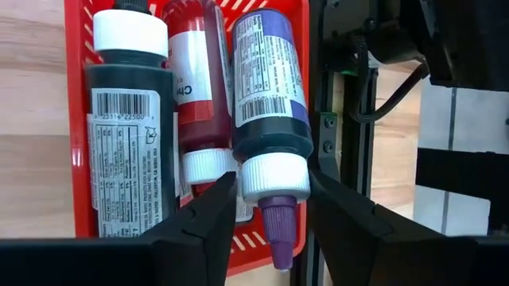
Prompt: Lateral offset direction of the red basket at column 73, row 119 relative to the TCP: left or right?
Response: left

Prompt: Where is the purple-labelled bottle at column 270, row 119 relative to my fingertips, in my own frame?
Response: left: 4 mm, then up: 28 mm, then forward: 1 mm

